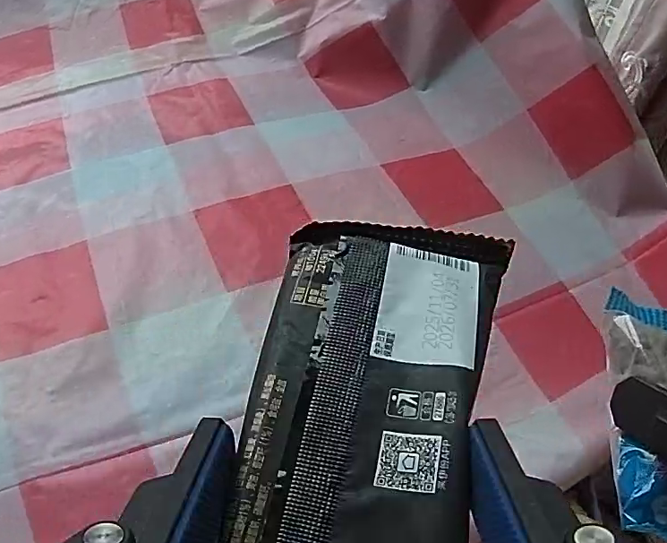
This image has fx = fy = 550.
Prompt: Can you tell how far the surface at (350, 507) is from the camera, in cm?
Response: 10.2 centimeters

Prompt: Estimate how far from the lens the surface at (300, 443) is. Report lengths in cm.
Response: 11.0 centimeters

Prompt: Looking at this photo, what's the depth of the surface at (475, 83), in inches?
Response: 13.5 inches

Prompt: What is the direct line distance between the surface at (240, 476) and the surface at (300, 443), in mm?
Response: 14 millimeters

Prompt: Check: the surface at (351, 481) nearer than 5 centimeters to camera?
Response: no

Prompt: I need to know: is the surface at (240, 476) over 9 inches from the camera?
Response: no

